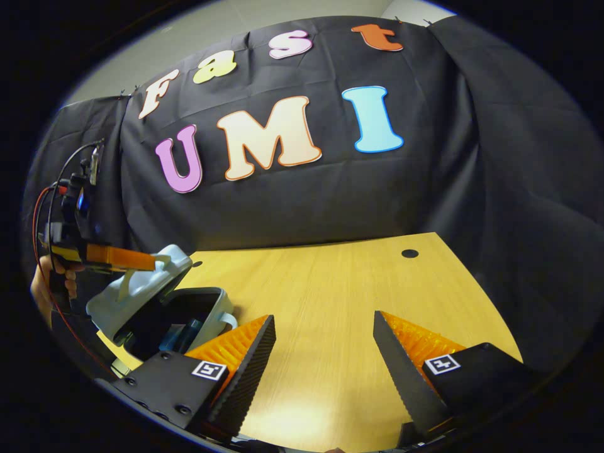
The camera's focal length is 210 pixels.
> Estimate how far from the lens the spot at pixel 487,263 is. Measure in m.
0.622 m.
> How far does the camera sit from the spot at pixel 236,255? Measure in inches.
33.4 in.
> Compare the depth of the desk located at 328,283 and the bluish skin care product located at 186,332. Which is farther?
The desk.
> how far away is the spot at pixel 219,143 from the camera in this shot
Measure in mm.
704 mm.
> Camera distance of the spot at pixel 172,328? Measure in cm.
38.8 cm.
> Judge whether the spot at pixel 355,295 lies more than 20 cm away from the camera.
Yes.
